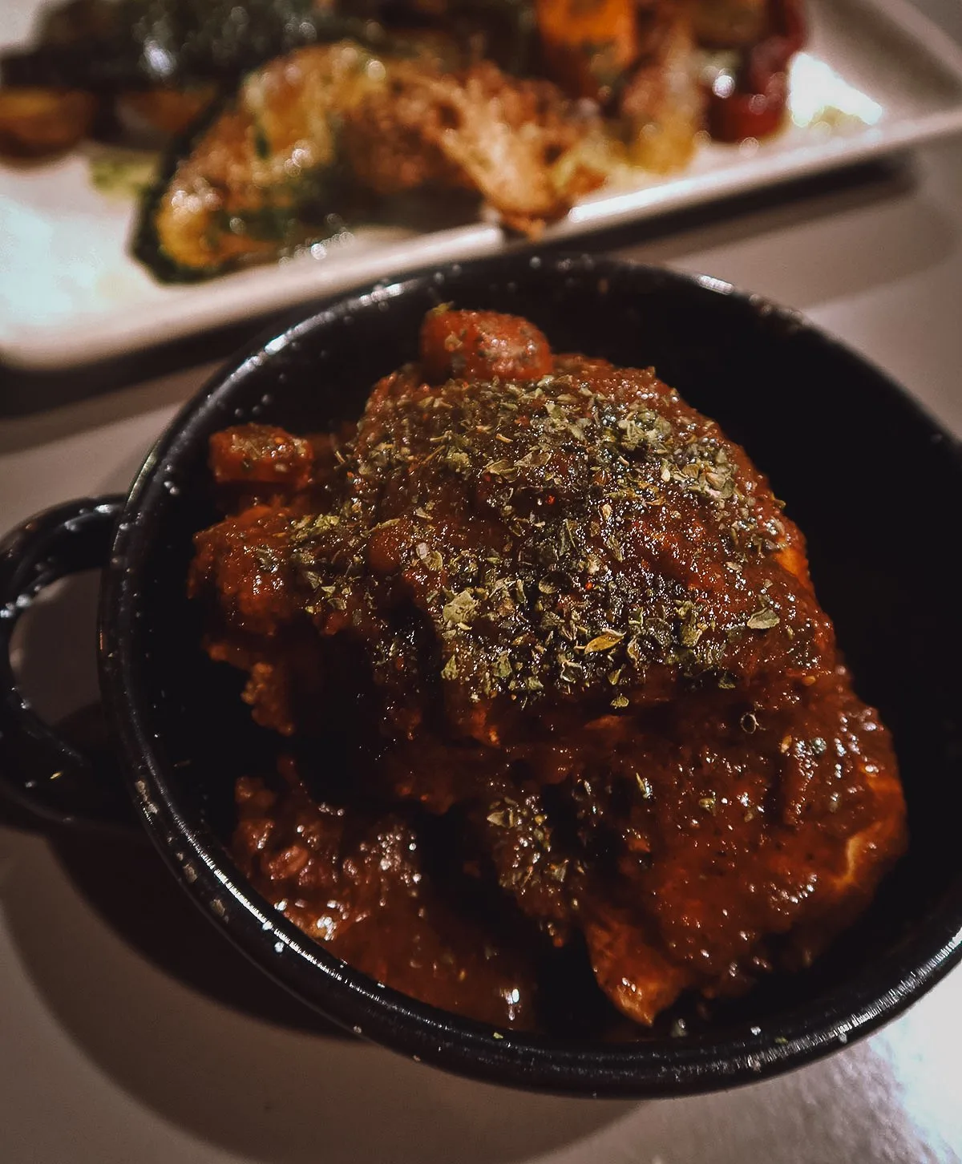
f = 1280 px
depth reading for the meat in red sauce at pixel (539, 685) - 146 millimeters
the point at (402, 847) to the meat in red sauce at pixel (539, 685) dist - 32 millimeters
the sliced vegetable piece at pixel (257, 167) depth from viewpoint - 254 millimeters
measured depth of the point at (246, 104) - 258 millimeters
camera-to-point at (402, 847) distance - 163 millimeters
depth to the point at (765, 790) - 160 millimeters
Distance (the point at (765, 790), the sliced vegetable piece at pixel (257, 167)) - 165 millimeters
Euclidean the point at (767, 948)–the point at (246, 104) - 192 millimeters
